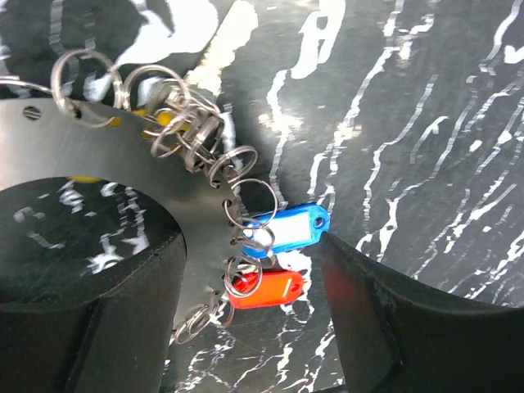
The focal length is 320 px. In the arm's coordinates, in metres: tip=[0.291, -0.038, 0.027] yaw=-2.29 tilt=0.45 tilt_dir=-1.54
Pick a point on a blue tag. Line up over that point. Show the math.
Blue tag: pixel (297, 227)
Going straight down, the gripper lands at: (250, 234)
Error right in the picture ~ 0.025 m
Error up in the picture ~ -0.003 m
Picture right, in the arm's axes = (cos(yaw), sin(yaw)) = (cos(-2.29), sin(-2.29)) = (-0.659, -0.752)
Picture up, in the arm's axes = (-sin(yaw), cos(yaw)) = (0.752, -0.659)
Move = error right * picture right + error up * picture up = 0.025 * (-0.659, -0.752) + (-0.003) * (0.752, -0.659) = (-0.019, -0.017) m
New position = tip + move = (0.291, -0.038) + (-0.019, -0.017) = (0.272, -0.055) m
Distance to move = sqrt((-0.019)**2 + (-0.017)**2) = 0.025 m
Lined up already (within 0.02 m)? 0.025 >= 0.02, so no
